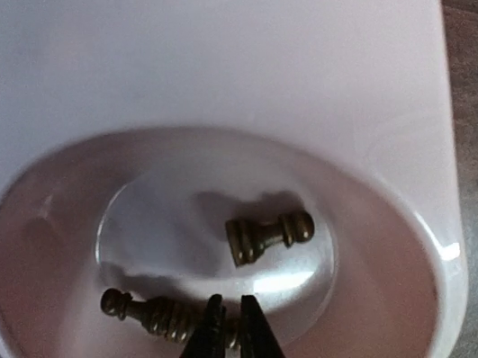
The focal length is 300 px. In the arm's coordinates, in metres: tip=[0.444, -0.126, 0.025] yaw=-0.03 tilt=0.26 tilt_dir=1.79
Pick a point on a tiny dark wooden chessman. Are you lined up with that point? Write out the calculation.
Tiny dark wooden chessman: pixel (249, 237)
Spot straight below the gripper: (235, 294)
Offset right in the picture ≈ 0.004 m
Offset up in the picture ≈ 0.026 m
Picture right, in the arm's axes = (cos(yaw), sin(yaw)) = (cos(-0.03), sin(-0.03)) = (1.000, -0.030)
Picture up, in the arm's axes = (-sin(yaw), cos(yaw)) = (0.030, 1.000)
Move = offset right × picture right + offset up × picture up = 0.004 × (1.000, -0.030) + 0.026 × (0.030, 1.000) = (0.005, 0.026) m
Goal = tip + move = (0.444, -0.126) + (0.005, 0.026) = (0.449, -0.100) m
Length of the move = √(0.005² + 0.026²) = 0.026 m
Lined up (within 0.02 m)? 0.026 ≥ 0.02, so no
